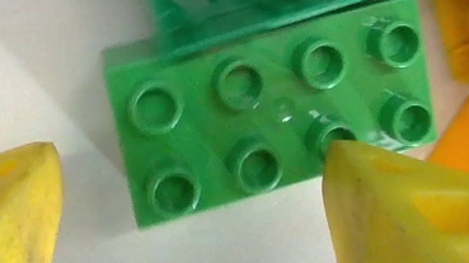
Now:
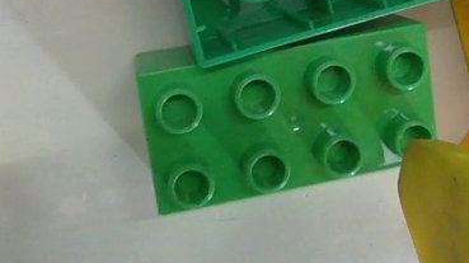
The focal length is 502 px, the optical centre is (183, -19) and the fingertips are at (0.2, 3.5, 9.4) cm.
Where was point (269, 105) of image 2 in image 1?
[256, 94]
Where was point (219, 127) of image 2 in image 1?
[201, 123]
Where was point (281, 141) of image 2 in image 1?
[271, 134]
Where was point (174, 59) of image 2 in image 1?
[143, 51]
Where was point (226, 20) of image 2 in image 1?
[194, 9]
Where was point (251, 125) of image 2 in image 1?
[236, 117]
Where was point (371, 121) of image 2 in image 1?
[366, 104]
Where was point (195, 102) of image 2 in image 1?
[173, 96]
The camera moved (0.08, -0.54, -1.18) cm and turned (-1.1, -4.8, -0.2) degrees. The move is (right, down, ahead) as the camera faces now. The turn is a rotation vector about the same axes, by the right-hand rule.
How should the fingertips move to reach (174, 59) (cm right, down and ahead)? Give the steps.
Match in image 1: (143, 51)
Lens distortion: small
Without the rotation = (143, 51) rotated by (1.1, 4.8, 0.2) degrees = (185, 41)
Disparity in y = 41 - 59 = -18 px
Pixels from centre = 41 - (-19) = 60 px
Depth = (focal length × move down - pixels from centre × move ahead) / disparity = (502 × (-0.54) - 60 × (-1.18)) / (-18) = (-271.08 - (-70.8)) / (-18) = -200.28 / (-18) = 11.1 cm
Right of the camera = (x - centre x) × depth / focal length = (174 - 183) × 11.1 / 502 = -0.2 cm
Down from the camera = (y - centre y) × depth / focal length = (59 - (-19)) × 11.1 / 502 = 1.7 cm
Offset = (right, down, depth) - fingertips = (-0.2, 1.7, 11.1) - (0.2, 3.5, 9.4) = (-0.4, -1.8, 1.7) cm
Is that point where the fingertips would close? no
